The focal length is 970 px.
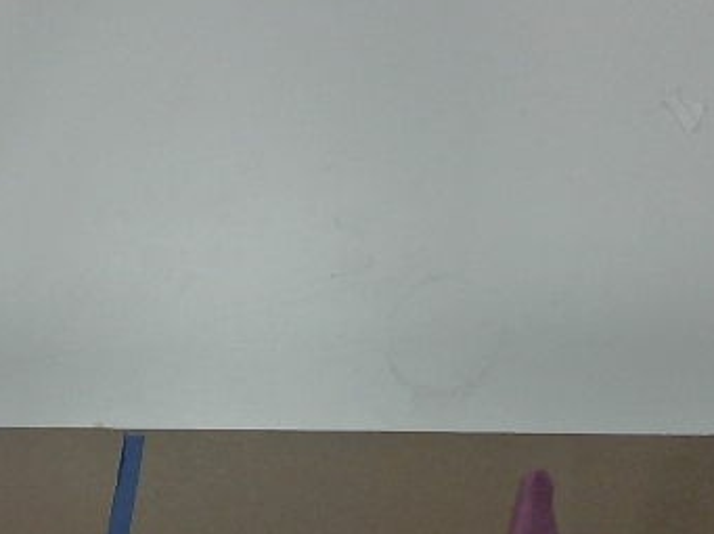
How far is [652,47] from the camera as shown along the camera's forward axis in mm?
466

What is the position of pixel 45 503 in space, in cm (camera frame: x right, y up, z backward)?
(-12.6, -9.5, -38.2)

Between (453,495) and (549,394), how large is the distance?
0.118 metres

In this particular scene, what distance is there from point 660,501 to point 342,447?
10.8 centimetres

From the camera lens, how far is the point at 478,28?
0.512m

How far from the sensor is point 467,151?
0.486 metres

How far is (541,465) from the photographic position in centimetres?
30.8

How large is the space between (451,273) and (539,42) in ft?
0.411

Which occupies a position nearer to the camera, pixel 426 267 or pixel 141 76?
pixel 426 267

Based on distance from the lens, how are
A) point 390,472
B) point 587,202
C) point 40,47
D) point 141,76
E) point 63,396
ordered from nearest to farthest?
point 390,472 < point 587,202 < point 63,396 < point 141,76 < point 40,47

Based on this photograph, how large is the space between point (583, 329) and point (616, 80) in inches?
4.85

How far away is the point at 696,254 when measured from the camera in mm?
418

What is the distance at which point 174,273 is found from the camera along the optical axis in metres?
0.533

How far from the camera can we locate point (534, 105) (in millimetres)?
480

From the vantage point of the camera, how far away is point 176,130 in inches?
22.59

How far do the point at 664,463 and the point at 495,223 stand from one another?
0.191 metres

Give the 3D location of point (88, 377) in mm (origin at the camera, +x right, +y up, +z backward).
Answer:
(-147, -61, -528)

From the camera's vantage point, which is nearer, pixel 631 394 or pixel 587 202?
pixel 631 394

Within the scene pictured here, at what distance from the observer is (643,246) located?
16.89 inches

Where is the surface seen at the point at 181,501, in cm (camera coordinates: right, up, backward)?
(-6.6, -8.8, -35.7)

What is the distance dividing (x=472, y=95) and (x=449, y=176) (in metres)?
0.045

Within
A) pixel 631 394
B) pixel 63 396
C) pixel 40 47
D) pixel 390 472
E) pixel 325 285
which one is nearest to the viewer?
pixel 390 472

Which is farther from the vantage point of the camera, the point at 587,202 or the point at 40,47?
the point at 40,47
